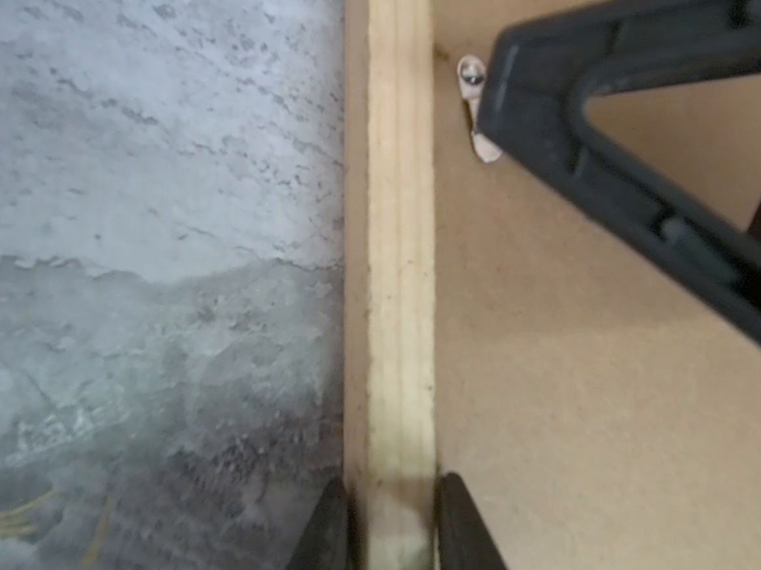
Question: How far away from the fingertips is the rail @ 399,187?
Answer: approximately 63 mm

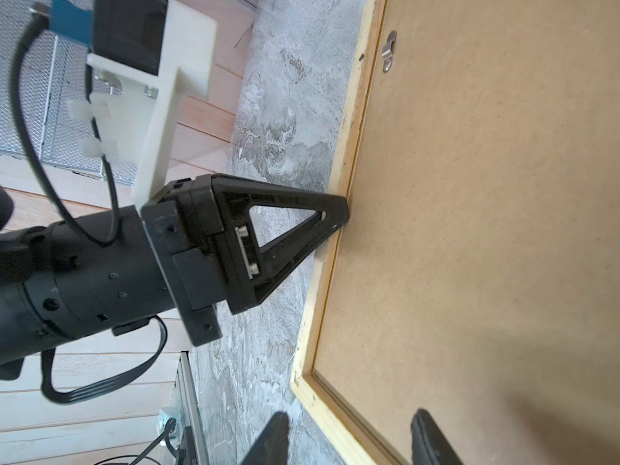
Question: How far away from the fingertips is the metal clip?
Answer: approximately 198 mm

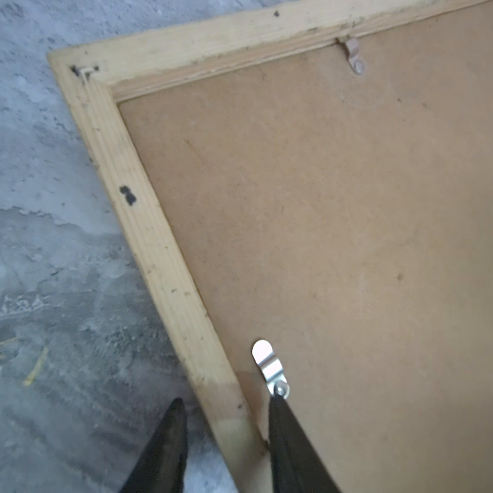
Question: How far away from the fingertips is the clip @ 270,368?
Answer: approximately 23 mm

